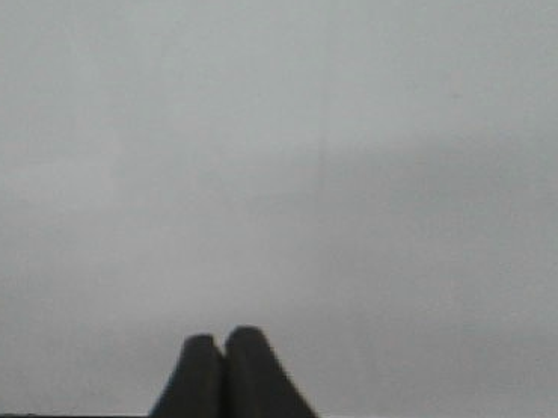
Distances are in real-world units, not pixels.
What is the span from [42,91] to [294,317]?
0.128 meters

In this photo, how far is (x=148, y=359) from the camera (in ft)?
1.047

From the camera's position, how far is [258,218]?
0.869ft

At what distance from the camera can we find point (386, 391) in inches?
12.24

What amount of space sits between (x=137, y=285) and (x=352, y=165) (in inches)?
4.07

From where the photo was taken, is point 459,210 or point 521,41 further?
point 459,210

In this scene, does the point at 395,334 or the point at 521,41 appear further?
the point at 395,334

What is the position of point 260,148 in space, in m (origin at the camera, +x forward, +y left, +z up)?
(0.247, 0.006, 0.020)

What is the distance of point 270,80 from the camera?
232mm

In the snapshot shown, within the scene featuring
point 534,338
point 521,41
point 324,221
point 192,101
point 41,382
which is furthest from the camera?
point 41,382

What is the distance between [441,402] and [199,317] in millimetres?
104

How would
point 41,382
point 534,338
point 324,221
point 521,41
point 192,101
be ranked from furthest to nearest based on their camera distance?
point 41,382 → point 534,338 → point 324,221 → point 192,101 → point 521,41

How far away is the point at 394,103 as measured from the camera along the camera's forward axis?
23.1 cm

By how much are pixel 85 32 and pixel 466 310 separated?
0.167 meters

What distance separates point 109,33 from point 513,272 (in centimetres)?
15.9

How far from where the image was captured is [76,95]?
0.245 metres

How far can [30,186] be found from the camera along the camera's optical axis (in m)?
0.270

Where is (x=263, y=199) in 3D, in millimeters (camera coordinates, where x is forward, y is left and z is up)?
(260, 6, 3)

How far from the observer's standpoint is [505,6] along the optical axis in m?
0.210

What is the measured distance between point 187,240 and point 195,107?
0.188 ft

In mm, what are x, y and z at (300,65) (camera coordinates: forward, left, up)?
(227, -7, 44)

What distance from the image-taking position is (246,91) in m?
0.235
